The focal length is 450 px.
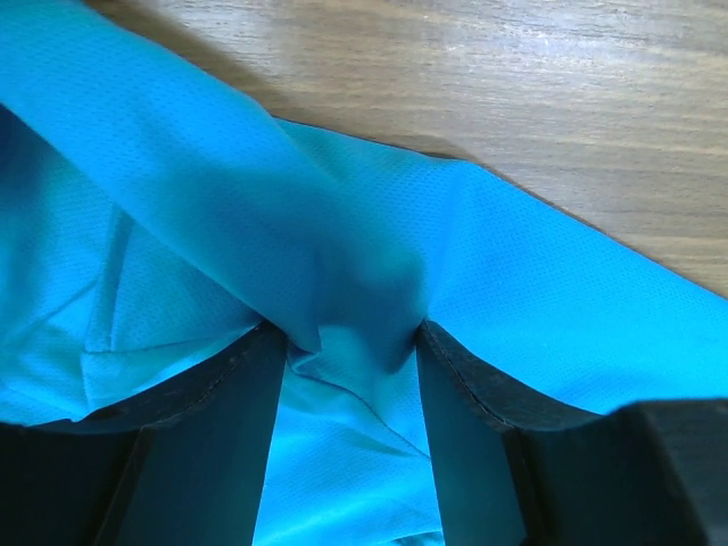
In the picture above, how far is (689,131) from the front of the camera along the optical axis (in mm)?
135

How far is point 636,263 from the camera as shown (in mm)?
157

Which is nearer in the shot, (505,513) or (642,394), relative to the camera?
(505,513)

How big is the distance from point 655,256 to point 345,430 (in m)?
0.128

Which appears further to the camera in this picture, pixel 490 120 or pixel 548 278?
pixel 548 278

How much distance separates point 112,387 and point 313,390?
64 millimetres

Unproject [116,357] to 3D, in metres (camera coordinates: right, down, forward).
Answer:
(-0.079, 0.025, 0.139)

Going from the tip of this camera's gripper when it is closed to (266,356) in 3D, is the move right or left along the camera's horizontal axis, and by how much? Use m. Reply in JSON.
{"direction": "left", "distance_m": 0.022}

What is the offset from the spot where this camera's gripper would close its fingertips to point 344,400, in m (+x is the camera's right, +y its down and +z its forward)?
(-0.002, 0.027, 0.010)

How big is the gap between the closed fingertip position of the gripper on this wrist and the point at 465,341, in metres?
0.045

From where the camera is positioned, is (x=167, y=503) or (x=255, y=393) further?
(x=255, y=393)

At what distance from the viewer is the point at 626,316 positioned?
169mm

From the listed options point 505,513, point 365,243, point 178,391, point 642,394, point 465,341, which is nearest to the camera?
point 505,513

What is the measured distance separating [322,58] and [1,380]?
0.140 metres

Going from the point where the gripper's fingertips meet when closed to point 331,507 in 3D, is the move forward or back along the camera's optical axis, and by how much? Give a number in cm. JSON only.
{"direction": "forward", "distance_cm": 2.7}

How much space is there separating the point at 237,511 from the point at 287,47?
113 millimetres

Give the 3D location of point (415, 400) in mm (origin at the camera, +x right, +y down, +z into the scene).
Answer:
(18, 45, 166)

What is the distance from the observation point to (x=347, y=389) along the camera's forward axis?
16.0 centimetres

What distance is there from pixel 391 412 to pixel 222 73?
0.125m

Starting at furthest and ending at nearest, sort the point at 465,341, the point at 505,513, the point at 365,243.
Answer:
1. the point at 465,341
2. the point at 365,243
3. the point at 505,513

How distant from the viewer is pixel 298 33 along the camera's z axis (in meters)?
0.114

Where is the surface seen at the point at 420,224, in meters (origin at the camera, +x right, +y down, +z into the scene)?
(0.016, -0.017, 0.136)

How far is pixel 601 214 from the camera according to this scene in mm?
147

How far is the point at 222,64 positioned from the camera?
116 millimetres

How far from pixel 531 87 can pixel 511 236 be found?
45 mm

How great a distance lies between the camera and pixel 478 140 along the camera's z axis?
0.431ft

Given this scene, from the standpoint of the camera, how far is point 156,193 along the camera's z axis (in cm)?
11.7
